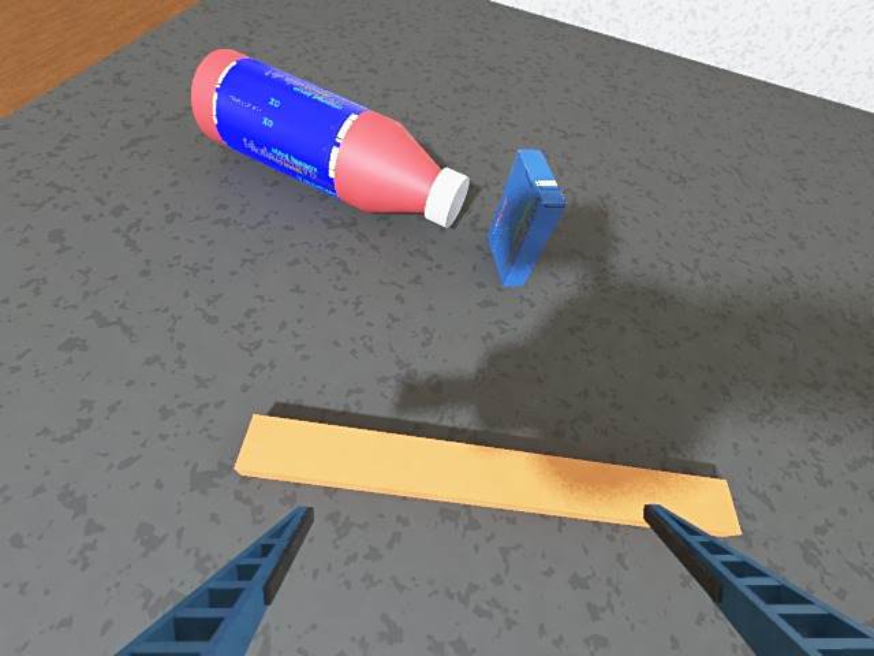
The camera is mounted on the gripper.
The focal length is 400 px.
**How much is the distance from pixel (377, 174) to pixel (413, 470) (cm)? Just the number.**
15.0

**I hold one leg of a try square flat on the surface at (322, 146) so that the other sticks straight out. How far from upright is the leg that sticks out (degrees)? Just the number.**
55

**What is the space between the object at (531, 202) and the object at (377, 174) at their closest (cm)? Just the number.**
2.1

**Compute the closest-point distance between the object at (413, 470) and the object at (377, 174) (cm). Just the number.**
11.9

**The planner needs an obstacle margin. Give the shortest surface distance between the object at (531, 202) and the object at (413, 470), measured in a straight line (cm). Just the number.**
9.8

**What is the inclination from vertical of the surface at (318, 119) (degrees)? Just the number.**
61

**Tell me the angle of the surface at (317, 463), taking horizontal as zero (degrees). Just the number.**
0

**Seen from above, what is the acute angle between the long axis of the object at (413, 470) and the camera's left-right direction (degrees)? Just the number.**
5

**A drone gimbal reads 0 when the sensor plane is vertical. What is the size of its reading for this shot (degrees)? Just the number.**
57

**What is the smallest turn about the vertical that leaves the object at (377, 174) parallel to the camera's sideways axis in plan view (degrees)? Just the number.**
26

